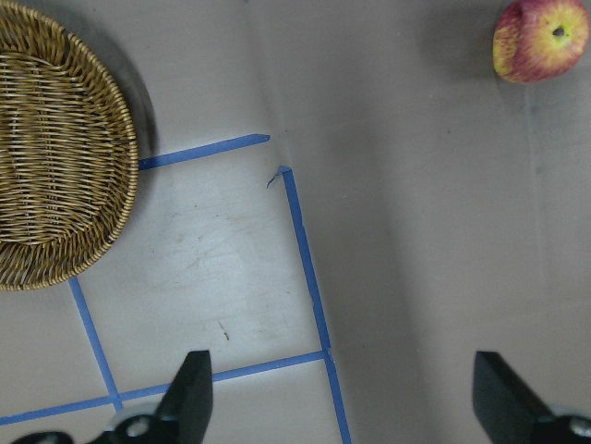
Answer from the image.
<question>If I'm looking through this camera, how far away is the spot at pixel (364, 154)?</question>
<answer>41 cm.</answer>
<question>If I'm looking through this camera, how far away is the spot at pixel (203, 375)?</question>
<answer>14 cm.</answer>
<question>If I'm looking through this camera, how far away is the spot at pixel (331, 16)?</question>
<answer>38 cm.</answer>
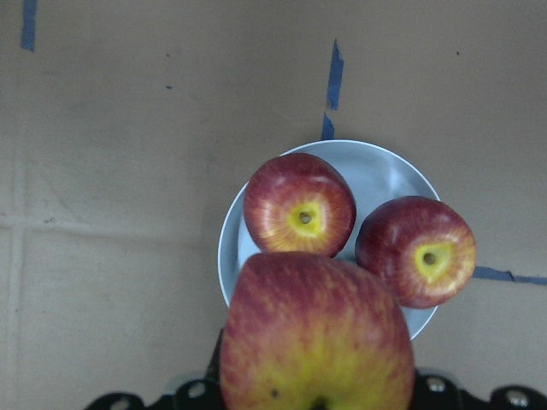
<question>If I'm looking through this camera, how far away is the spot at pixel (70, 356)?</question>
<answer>33 cm.</answer>
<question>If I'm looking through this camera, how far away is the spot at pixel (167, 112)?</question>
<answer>31 cm.</answer>
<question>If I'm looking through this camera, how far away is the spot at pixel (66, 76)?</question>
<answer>30 cm.</answer>
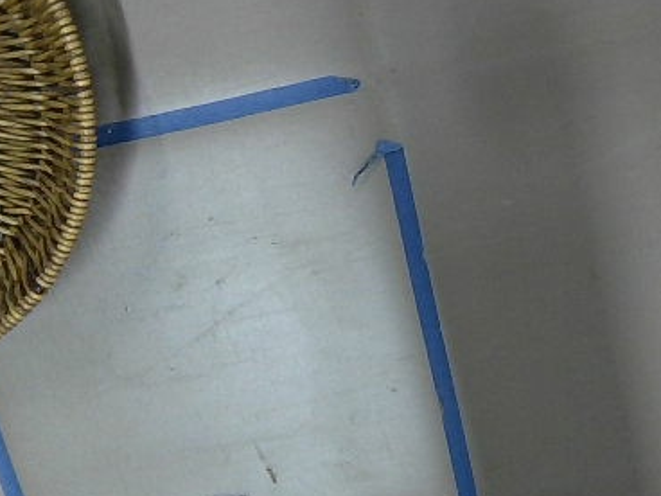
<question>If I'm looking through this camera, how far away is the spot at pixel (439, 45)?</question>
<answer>39 cm.</answer>
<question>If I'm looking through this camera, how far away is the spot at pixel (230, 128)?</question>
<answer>41 cm.</answer>
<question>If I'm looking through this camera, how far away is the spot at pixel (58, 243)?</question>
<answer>39 cm.</answer>
